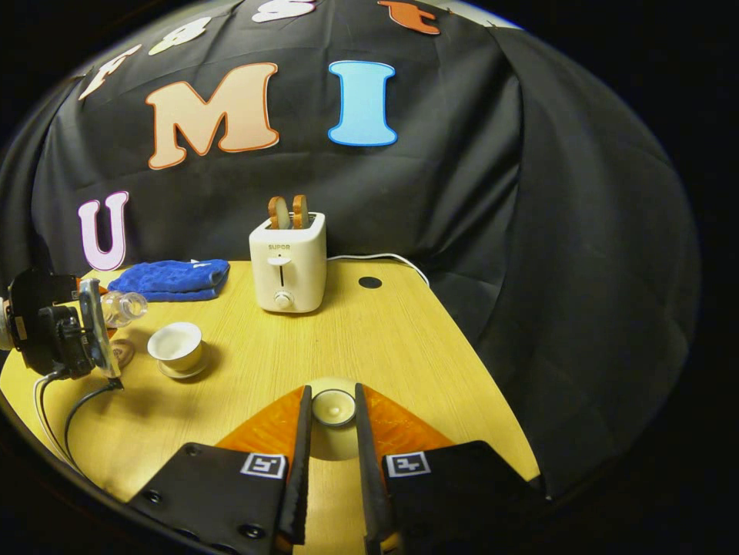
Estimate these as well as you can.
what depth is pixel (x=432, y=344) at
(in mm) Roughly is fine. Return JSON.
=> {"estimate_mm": 375}
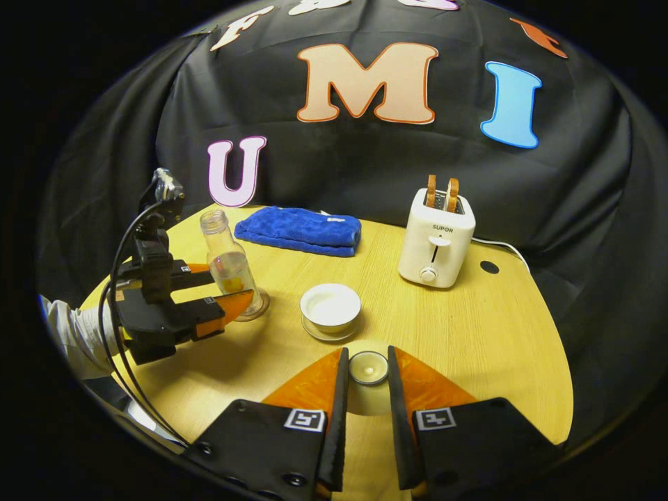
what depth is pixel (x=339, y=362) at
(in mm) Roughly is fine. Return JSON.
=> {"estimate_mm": 122}
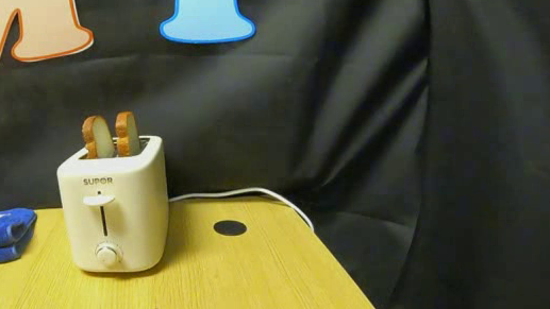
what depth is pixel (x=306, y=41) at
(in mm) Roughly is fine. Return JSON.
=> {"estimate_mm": 598}
